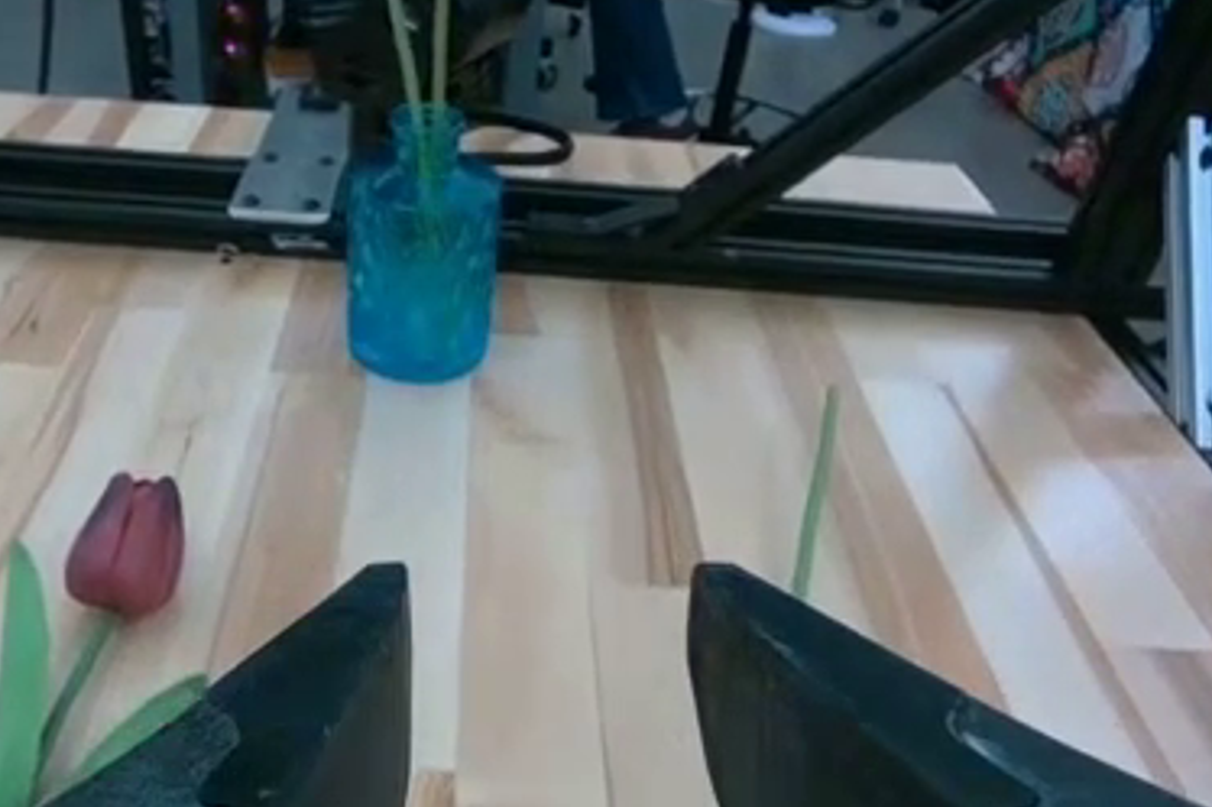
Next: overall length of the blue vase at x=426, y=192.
roughly 113 mm

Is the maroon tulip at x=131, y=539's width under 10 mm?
nope

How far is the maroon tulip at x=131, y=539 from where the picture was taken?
roughly 322 mm

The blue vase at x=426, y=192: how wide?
roughly 60 mm

